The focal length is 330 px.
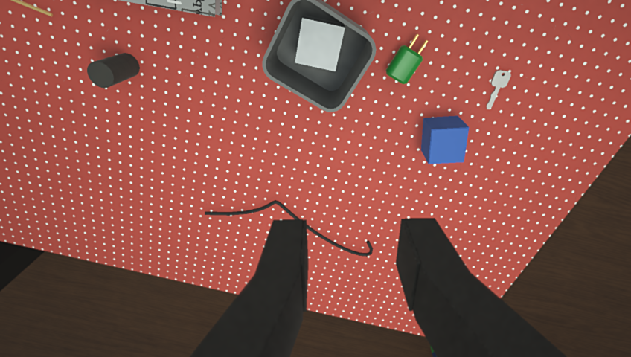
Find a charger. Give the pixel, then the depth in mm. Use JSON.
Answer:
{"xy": [405, 62], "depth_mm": 382}

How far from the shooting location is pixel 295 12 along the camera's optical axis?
376mm

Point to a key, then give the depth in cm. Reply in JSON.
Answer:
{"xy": [498, 83], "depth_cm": 40.2}

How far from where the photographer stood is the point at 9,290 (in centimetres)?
176.2

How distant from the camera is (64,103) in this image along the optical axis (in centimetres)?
44.8

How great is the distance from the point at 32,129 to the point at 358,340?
175.7cm

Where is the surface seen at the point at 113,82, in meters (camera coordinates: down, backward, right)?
(-0.107, -0.372, -0.225)

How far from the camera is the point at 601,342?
67.45 inches

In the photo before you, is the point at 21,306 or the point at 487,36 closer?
the point at 487,36

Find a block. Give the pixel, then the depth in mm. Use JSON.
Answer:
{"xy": [319, 42], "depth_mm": 349}

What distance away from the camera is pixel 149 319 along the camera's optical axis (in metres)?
1.817

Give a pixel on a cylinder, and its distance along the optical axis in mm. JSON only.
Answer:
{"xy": [113, 70], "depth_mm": 369}

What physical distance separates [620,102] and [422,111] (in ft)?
0.776

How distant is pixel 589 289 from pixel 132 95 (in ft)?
6.452

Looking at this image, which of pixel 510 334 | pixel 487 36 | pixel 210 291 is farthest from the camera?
pixel 210 291

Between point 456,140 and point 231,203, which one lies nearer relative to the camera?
point 456,140

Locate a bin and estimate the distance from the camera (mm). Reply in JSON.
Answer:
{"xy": [314, 79], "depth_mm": 411}

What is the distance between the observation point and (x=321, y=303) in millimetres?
611

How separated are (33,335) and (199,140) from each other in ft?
7.584

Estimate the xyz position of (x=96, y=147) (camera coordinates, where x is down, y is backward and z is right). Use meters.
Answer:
(-0.044, -0.478, -0.313)

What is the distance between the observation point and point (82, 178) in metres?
0.505

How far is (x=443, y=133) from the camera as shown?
0.394m
